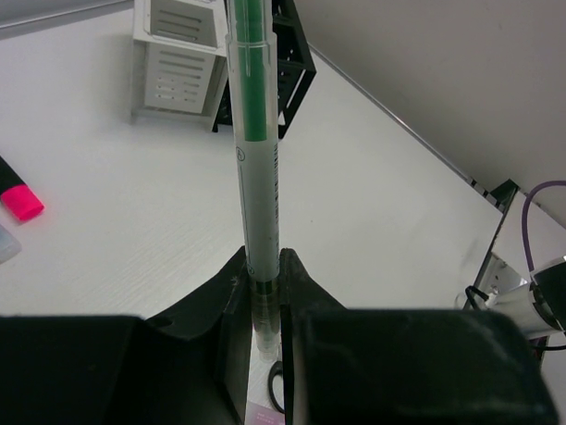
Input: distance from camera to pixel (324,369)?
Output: Around 3.2 centimeters
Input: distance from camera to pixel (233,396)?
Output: Around 8.3 centimeters
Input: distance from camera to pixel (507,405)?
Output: Around 2.9 centimeters
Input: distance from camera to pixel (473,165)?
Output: Around 72.4 centimeters
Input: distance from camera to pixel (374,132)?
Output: Around 64.5 centimeters
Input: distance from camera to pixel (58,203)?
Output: Around 38.3 centimeters
